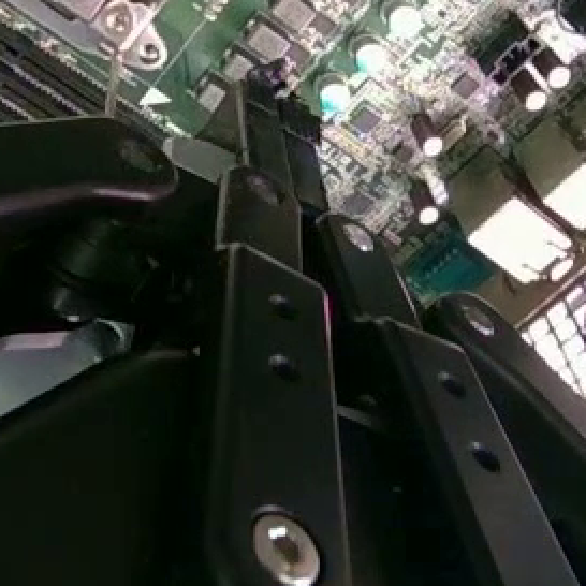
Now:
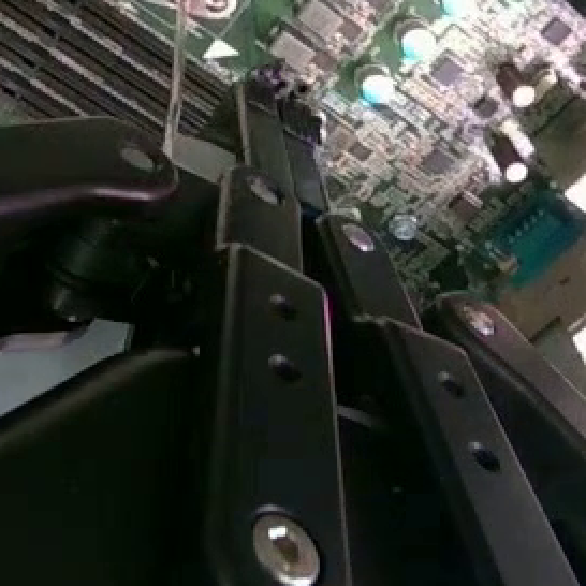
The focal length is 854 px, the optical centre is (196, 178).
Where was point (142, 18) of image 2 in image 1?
[81, 67]
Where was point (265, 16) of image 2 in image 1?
[194, 67]
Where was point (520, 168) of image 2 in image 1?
[432, 211]
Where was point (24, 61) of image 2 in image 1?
out of view
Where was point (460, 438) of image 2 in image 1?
on the gripper
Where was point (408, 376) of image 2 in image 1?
on the gripper
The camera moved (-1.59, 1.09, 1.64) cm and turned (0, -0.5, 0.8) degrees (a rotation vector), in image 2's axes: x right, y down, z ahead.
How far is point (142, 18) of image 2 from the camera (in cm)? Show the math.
Match in image 1: (81, 67)
Lens distortion: small
With the camera's turn undone = (81, 67) rotated by (0, 0.5, -0.8) degrees = (87, 69)
Shift in x = 87 - 142 = -55 px
Pixels from centre = 87 - 196 = -109 px
Depth = (focal length · move right - pixels from centre · move ahead) / shift = (854 · (-1.59) - (-109) · 1.64) / (-55) = (-1357.86 - (-178.76)) / (-55) = -1179.1 / (-55) = 21.4 cm
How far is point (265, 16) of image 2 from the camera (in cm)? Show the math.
Match in image 1: (194, 67)
Lens distortion: small
With the camera's turn undone = (194, 67) rotated by (0, 0.5, -0.8) degrees = (200, 67)
Shift in x = 200 - 265 = -65 px
Pixels from centre = 200 - 196 = 4 px
Depth = (focal length · move right - pixels from centre · move ahead) / shift = (854 · (-1.59) - 4 · 1.64) / (-65) = (-1357.86 - 6.56) / (-65) = -1364.42 / (-65) = 21.0 cm
